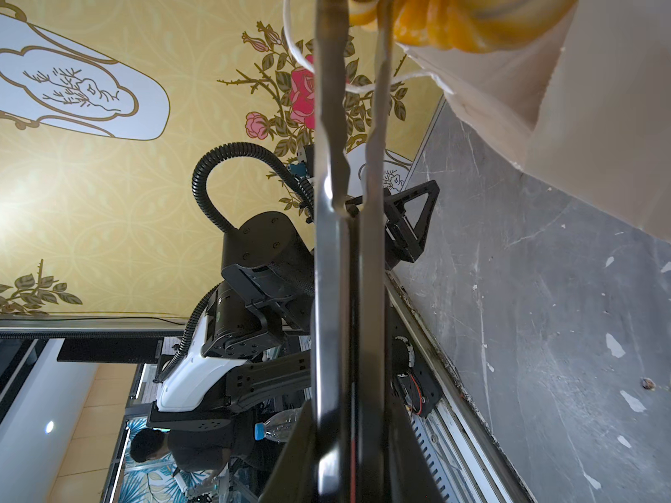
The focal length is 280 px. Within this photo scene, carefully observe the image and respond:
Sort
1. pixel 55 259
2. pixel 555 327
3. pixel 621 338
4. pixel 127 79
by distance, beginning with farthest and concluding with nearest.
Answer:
pixel 55 259
pixel 127 79
pixel 555 327
pixel 621 338

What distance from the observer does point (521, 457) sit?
0.347 metres

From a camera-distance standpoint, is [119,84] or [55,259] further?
[55,259]

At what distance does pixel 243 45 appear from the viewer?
1.460ft

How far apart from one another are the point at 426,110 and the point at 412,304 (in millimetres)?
395

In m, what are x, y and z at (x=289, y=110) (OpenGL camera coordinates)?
(-0.081, 0.236, -0.513)

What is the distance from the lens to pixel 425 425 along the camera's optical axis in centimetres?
48.8

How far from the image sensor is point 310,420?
0.265ft

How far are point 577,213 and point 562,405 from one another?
0.677 feet

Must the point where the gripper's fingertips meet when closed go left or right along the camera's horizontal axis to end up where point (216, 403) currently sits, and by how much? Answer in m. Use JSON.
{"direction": "left", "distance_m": 0.183}

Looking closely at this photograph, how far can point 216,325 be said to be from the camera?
314 millimetres

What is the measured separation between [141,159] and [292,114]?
269 mm

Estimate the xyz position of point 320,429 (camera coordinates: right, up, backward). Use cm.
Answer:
(-0.4, -4.3, -7.3)

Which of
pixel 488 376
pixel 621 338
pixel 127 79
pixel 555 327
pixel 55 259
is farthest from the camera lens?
pixel 55 259

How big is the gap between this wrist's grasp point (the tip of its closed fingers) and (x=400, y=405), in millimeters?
18

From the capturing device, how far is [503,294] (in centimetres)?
39.0

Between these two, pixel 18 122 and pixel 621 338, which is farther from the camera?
pixel 18 122

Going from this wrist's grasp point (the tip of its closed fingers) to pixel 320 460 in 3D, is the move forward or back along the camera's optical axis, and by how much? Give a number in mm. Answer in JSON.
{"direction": "back", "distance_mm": 22}

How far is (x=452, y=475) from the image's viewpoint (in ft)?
1.411

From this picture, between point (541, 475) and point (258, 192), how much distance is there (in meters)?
0.600

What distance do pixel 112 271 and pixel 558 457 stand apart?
0.796 metres

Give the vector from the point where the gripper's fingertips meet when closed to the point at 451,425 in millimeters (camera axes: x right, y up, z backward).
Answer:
(180, -208, -347)

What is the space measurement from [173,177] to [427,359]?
55.1 centimetres

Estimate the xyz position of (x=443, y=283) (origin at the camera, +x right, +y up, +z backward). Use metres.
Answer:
(0.191, -0.053, -0.491)

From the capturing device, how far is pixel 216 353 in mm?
313

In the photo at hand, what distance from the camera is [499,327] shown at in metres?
0.391

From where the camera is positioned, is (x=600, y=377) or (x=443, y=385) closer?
(x=600, y=377)
